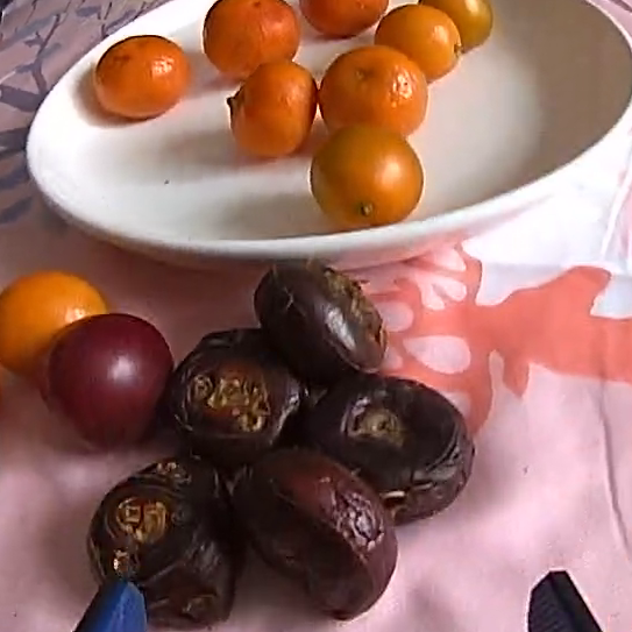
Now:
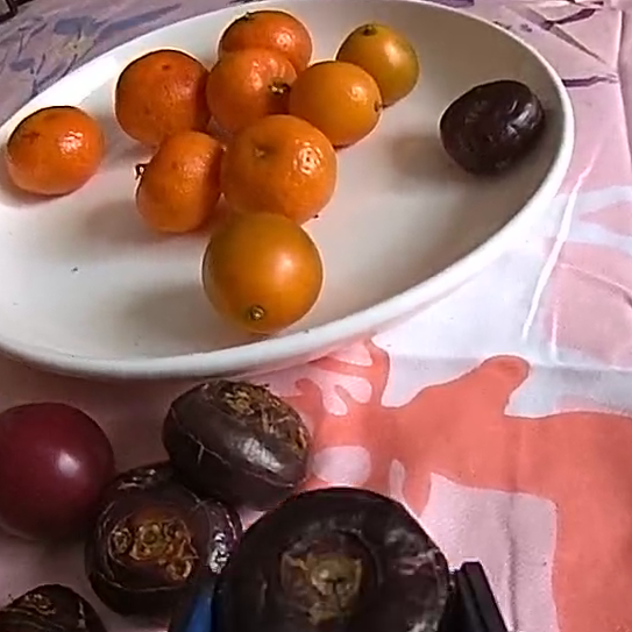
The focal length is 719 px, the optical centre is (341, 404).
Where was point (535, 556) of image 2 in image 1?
[627, 435]
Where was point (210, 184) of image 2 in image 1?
[305, 106]
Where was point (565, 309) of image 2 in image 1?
out of view
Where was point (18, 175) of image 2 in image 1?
[106, 97]
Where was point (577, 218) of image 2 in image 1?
out of view
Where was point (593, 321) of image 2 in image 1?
out of view
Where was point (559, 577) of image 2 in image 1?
out of view
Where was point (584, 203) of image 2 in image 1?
out of view
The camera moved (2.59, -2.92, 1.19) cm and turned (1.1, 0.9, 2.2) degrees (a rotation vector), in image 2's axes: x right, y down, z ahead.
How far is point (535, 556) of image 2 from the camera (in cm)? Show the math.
Match in image 1: (627, 435)
Lens distortion: too large to triangulate
Estimated depth ≈ 17.2 cm
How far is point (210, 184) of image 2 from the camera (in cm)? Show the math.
Match in image 1: (305, 106)
Lens distortion: too large to triangulate
Estimated depth ≈ 24.3 cm
